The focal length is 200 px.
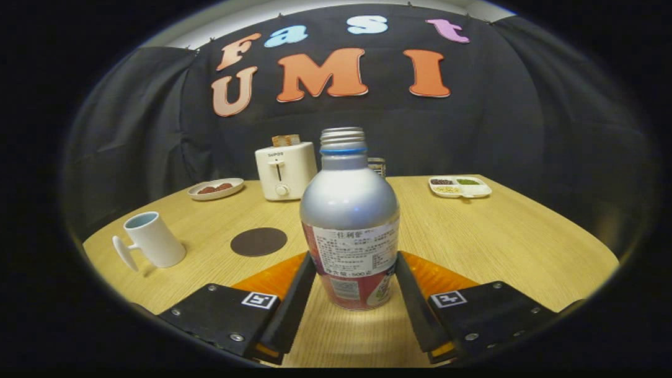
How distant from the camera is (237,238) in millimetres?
341

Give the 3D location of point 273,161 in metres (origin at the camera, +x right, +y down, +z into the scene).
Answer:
(-0.164, -0.081, 0.505)

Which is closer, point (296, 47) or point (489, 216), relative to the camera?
point (489, 216)

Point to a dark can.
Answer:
(376, 165)

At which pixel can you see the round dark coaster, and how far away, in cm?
(258, 241), 32.9 cm

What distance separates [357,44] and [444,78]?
424 millimetres

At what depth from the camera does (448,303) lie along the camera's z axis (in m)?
0.067

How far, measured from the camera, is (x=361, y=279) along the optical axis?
0.124 meters

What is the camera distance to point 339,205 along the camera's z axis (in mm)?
108

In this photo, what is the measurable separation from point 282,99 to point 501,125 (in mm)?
1041

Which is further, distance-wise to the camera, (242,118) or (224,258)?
(242,118)

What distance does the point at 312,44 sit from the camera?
0.702 meters

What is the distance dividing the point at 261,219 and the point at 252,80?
0.832 meters

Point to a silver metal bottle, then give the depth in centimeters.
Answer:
(348, 203), 10.7 centimeters

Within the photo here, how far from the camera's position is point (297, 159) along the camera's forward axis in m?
0.524

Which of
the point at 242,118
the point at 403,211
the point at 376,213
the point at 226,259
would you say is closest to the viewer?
the point at 376,213

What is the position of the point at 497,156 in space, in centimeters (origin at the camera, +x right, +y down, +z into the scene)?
(76.4, -17.7, 73.2)

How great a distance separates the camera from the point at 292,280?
0.108m

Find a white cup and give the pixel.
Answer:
(149, 240)

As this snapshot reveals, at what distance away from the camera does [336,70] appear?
747 mm

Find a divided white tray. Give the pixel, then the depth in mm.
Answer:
(460,186), 500 mm

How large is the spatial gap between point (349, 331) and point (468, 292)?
135 millimetres

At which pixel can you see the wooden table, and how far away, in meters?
[505,240], 0.239 meters
